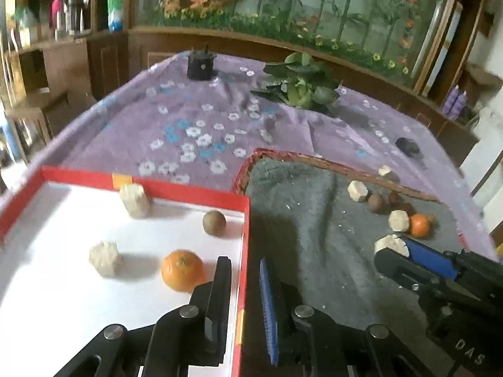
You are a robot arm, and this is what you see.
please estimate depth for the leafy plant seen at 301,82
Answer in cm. Close to 43.6 cm.
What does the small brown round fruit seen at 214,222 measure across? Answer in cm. Close to 2.2 cm.
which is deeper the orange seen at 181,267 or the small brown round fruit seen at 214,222 The small brown round fruit, it's more distant.
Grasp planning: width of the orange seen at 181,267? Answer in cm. 3.3 cm or so.
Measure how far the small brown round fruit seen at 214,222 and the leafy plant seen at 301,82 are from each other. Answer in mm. Straight line: 366 mm.
